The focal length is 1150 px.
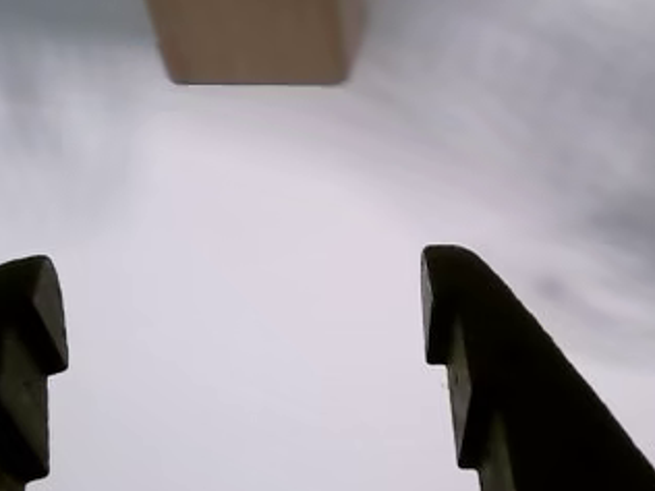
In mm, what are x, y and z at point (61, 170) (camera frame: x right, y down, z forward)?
(-45, -12, 186)

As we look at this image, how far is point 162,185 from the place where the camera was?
18.2cm

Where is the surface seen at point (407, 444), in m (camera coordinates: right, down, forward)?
(0.014, 0.036, 0.205)

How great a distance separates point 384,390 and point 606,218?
54 mm

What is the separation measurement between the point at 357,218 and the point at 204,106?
2.9 cm

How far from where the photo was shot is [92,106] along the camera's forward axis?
17.6cm

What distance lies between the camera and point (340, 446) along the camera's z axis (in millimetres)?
210

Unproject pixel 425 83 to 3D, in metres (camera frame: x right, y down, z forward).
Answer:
(0.014, -0.023, 0.160)

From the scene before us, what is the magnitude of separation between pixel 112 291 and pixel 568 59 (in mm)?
92

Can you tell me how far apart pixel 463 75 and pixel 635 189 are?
1.19 inches

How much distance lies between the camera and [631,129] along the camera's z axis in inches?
6.14

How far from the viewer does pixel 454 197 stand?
16.9 centimetres

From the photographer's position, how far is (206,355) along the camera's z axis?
0.669 feet

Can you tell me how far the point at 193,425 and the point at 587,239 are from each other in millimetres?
90

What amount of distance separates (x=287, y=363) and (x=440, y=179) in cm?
5.0

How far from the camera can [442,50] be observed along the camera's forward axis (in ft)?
0.513

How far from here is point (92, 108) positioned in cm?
17.7

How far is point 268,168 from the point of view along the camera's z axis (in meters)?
0.174
